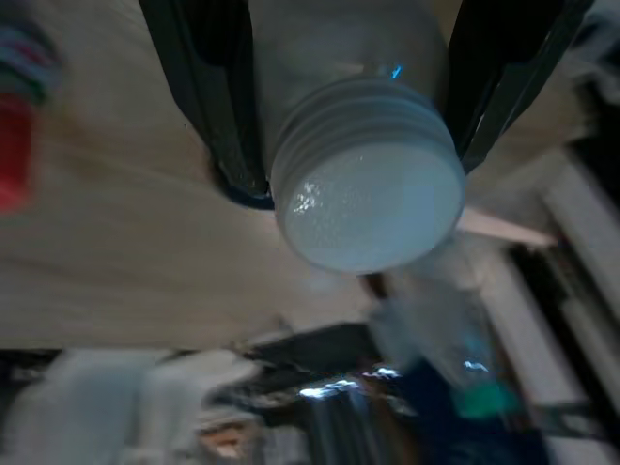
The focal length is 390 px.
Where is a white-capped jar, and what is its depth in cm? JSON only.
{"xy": [362, 165], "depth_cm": 6.5}
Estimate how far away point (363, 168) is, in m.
0.065
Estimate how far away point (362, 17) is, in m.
0.071
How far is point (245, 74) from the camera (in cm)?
6.6
